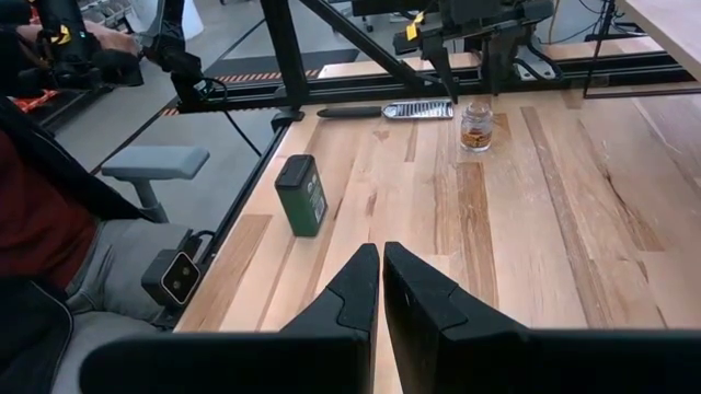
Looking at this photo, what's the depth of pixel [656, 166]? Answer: That's 41.7 cm.
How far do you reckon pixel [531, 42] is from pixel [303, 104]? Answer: Around 43.5 cm, point to point.
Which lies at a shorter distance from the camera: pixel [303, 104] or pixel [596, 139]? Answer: Pixel [596, 139], by the look of it.
